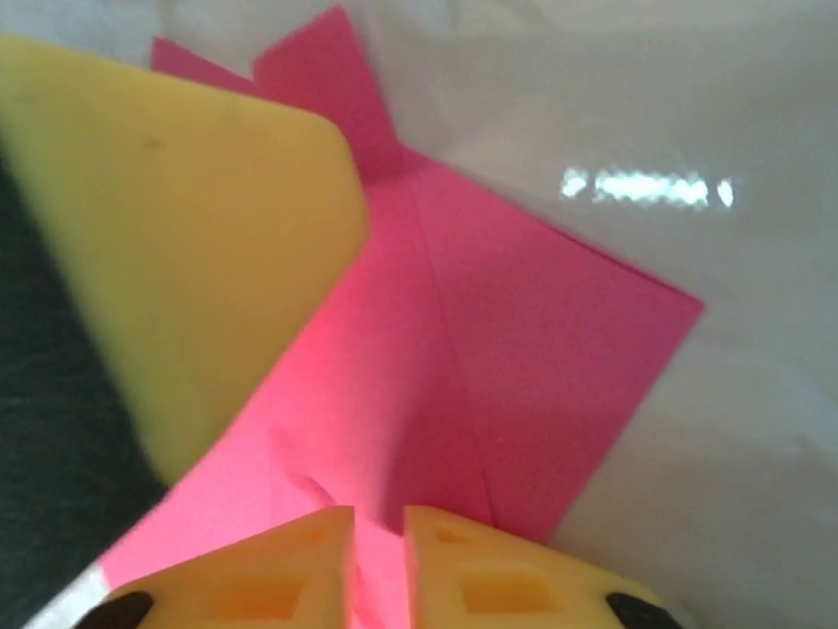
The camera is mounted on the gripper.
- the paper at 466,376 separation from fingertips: 3.2 centimetres
